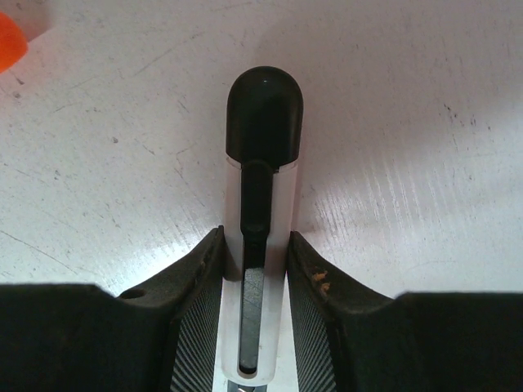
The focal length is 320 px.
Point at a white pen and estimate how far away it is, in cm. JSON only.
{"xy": [265, 101], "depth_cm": 11.2}
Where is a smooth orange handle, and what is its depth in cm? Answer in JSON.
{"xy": [13, 44], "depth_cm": 11.5}
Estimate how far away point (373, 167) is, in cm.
14.5
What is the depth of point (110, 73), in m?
0.135
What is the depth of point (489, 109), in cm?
13.4
